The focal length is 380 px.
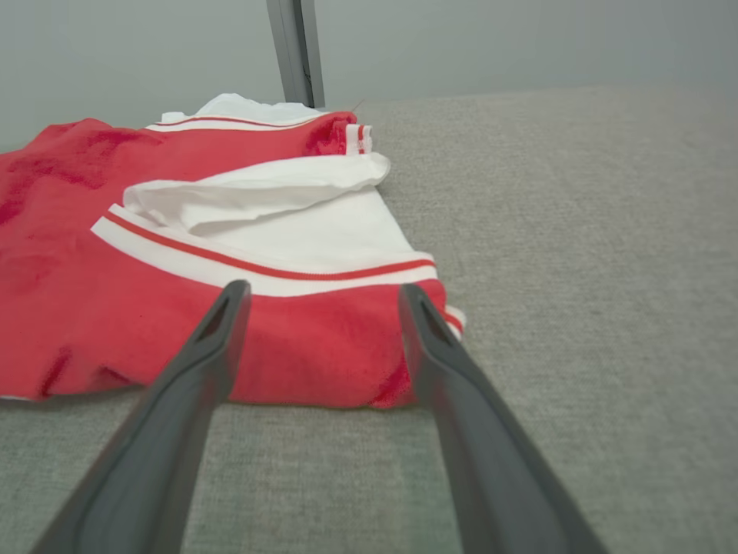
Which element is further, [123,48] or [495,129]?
[123,48]

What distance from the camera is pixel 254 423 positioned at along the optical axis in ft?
0.390

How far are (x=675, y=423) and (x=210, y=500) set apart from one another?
140 millimetres

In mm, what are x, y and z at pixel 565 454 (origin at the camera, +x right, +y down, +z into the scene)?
(56, 51, 113)

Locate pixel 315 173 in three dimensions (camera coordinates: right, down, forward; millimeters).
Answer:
(-27, -52, 186)

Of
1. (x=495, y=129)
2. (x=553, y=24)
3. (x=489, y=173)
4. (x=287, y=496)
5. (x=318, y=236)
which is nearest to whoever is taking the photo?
(x=287, y=496)

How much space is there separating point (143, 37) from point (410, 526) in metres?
0.707

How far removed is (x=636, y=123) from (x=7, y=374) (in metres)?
0.354

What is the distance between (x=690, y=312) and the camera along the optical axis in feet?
0.479

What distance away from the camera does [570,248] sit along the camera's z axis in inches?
6.71

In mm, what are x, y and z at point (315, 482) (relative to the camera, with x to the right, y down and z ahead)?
(-15, 60, 108)

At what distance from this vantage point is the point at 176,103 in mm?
599

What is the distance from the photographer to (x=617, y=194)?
197 millimetres

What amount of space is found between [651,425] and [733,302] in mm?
70

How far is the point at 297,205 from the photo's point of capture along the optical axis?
0.587 ft

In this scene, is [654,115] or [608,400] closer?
[608,400]

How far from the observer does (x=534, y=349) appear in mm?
136

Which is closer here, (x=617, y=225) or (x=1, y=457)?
(x=1, y=457)

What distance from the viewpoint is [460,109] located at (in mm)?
287

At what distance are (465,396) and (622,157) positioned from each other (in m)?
0.212

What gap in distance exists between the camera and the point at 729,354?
13.5 centimetres

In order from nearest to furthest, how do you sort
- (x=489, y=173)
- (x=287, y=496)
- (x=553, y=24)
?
(x=287, y=496) < (x=489, y=173) < (x=553, y=24)

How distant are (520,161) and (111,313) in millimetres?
219
